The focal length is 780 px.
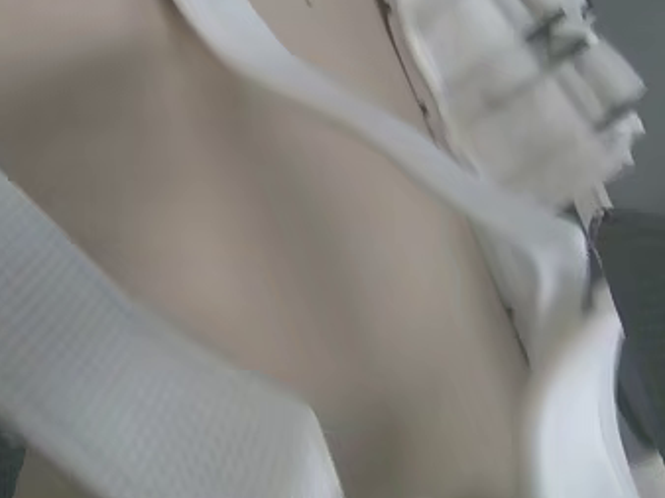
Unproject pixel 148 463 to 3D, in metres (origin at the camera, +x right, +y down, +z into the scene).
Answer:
(-0.017, 0.019, 0.070)

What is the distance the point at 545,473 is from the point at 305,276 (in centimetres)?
6.4

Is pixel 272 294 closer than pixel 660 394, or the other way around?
pixel 660 394

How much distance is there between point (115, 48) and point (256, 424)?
92mm

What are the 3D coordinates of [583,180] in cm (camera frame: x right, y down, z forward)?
(9.4, -2.6, 30.0)

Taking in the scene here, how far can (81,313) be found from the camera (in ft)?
0.238

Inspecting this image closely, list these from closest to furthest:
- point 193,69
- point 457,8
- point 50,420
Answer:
point 50,420 < point 193,69 < point 457,8

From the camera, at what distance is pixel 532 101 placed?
0.982ft

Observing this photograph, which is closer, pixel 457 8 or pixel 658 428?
pixel 658 428

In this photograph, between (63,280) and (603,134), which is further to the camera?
(603,134)

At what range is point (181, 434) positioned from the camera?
2.88 inches

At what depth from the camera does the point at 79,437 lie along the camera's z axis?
6.8 cm

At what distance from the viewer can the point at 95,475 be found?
0.222 ft

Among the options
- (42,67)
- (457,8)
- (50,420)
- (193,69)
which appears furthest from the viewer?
(457,8)

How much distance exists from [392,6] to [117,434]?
25.9 cm

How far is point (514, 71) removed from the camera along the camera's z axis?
298mm

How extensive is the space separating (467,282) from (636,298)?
0.637 ft

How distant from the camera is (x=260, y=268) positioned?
0.151 metres

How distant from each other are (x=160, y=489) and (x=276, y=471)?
0.014 meters

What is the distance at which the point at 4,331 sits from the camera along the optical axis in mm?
67

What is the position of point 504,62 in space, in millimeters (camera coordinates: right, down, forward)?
(65, -71, 298)

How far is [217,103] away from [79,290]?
0.339 feet

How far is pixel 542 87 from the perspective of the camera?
29.9 centimetres
